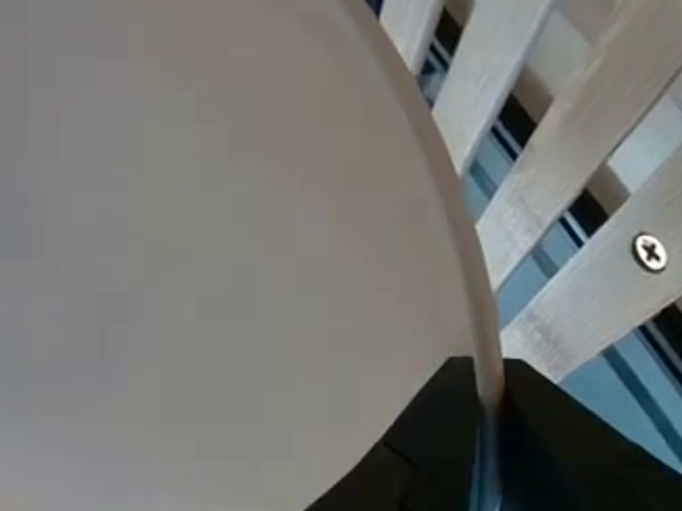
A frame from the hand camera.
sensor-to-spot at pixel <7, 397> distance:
17.6 cm
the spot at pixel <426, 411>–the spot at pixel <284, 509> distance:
6.9 cm
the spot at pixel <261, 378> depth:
13.8 cm
